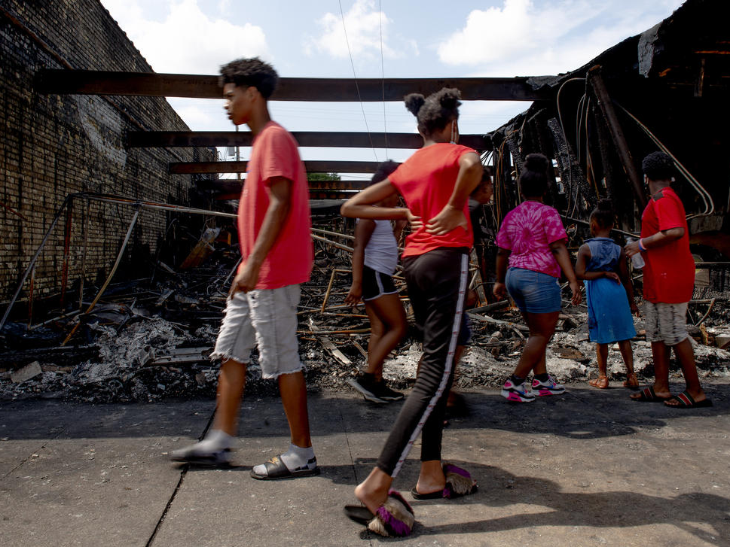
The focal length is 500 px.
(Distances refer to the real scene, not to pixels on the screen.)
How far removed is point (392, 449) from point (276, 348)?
0.81 metres

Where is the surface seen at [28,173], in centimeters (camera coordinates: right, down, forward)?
(-463, -138, 691)

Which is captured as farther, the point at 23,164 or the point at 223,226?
the point at 223,226

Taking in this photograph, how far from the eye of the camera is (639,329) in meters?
5.94

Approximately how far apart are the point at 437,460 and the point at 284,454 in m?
0.79

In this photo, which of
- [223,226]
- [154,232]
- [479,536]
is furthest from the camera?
[223,226]

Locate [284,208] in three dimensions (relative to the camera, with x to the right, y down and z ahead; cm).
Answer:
(-39, -32, 244)

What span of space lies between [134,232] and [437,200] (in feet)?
36.4

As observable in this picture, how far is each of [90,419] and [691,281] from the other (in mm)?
4487

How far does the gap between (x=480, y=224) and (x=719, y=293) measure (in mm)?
4047

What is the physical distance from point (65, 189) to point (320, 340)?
531 cm

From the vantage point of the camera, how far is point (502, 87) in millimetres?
7439

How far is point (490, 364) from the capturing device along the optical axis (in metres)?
4.91

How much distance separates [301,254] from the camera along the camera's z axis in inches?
102

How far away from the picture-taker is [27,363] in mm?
4706

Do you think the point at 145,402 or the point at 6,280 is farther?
the point at 6,280

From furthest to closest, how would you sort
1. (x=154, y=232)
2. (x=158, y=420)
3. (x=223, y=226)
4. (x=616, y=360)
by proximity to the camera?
1. (x=223, y=226)
2. (x=154, y=232)
3. (x=616, y=360)
4. (x=158, y=420)

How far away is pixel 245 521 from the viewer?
6.70 ft

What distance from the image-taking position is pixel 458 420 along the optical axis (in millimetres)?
3464

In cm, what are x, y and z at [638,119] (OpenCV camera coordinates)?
(396, -223, 721)

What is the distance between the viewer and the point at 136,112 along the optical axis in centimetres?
1172

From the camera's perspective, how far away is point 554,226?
3828mm
